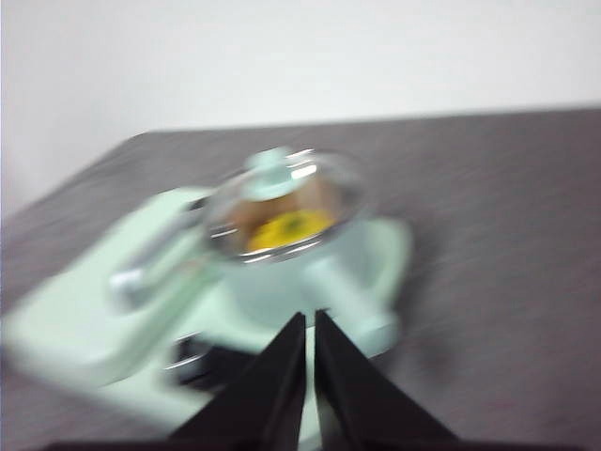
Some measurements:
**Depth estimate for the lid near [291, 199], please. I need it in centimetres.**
Estimated at 37.0 centimetres.

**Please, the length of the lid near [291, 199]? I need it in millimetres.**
About 147 millimetres, I think.

